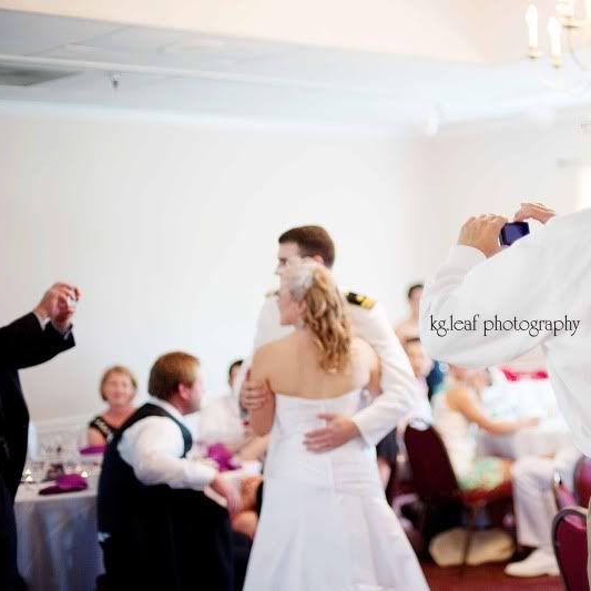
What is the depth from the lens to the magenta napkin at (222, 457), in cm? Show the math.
Edges: (210, 444), (234, 470)
True size across the view ≈ 17.9 cm
Size in pixels = √((234 − 210)² + (470 − 444)²) = 35 px
Focal length ≈ 1160 px
Depth = focal length × true size ÷ size in pixels = 1160 × 17.9 ÷ 35 = 593.3 cm
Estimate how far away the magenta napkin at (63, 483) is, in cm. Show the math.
Edges: (38, 490), (88, 484)
True size across the view ≈ 20.8 cm
Size in pixels = √((88 − 38)² + (490 − 484)²) = 50 px
Depth = focal length × true size ÷ size in pixels = 1160 × 20.8 ÷ 50 = 482.6 cm
